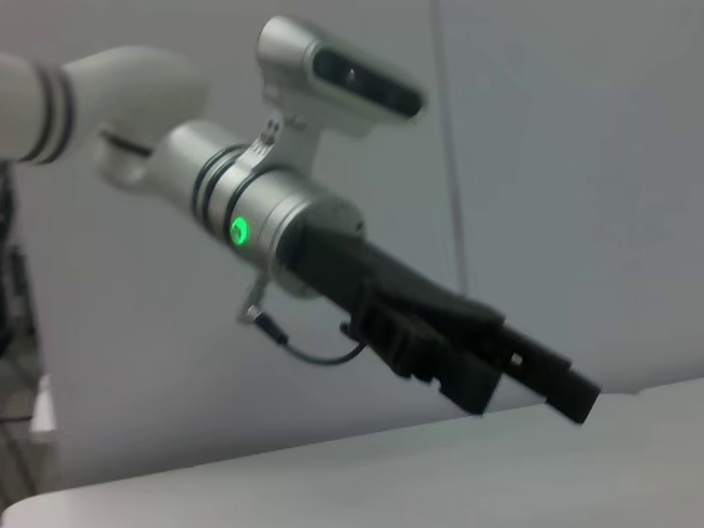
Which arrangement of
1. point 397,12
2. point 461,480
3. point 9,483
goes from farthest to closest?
point 9,483
point 397,12
point 461,480

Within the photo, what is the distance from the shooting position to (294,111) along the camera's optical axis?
1.729 feet

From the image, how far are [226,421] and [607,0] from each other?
56.1 cm

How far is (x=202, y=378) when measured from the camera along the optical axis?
0.856 m

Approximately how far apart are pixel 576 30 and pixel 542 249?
223mm

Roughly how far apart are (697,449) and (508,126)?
13.85 inches

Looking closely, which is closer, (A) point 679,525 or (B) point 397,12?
(A) point 679,525

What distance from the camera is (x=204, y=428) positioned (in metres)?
0.862

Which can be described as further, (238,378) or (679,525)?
(238,378)

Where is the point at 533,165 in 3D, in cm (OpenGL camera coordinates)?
(18.3, 9.9, -89.5)

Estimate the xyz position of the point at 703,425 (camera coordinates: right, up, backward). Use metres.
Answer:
(0.315, -0.145, -0.795)

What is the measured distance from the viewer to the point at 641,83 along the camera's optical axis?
90.9 centimetres

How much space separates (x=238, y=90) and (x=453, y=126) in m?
0.211

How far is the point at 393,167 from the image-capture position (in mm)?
864

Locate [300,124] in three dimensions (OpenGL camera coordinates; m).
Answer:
(-0.031, 0.083, -0.533)

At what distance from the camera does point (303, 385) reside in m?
0.876

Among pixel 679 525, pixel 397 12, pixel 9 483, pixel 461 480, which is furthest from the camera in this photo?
pixel 9 483

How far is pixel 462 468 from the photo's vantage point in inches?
29.57

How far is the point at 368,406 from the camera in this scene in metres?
0.892

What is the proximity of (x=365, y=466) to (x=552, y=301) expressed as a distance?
0.906 feet

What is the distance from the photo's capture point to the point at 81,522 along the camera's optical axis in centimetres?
72.4

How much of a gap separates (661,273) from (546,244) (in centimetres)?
13.6

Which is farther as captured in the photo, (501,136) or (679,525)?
(501,136)
